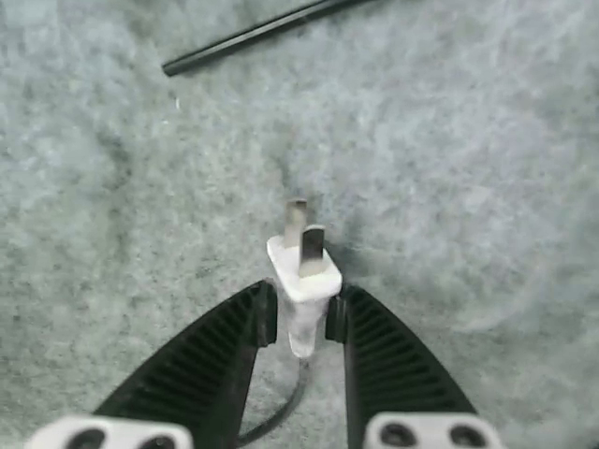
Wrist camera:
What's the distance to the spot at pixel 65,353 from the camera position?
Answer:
approx. 164 mm
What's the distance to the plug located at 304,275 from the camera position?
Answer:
approx. 114 mm
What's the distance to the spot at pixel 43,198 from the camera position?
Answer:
approx. 131 mm
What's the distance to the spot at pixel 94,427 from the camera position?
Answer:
approx. 72 mm
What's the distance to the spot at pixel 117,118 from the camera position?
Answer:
approx. 115 mm
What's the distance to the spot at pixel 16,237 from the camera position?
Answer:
approx. 140 mm
